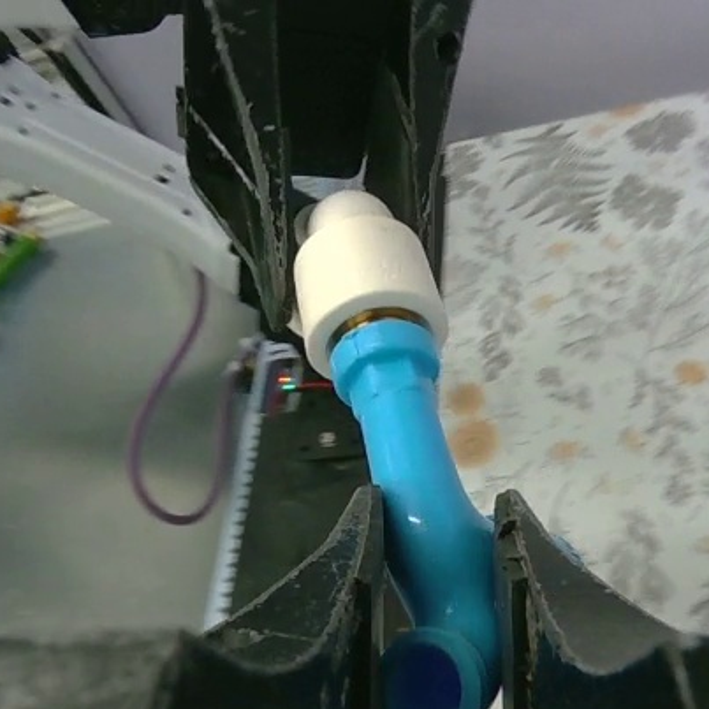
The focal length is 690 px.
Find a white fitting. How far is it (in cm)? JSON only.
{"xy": [361, 263], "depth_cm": 17.2}
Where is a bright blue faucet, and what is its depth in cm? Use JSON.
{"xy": [444, 664], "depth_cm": 11.6}
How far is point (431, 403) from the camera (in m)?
0.161
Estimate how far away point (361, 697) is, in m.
0.088
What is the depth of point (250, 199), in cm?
21.0
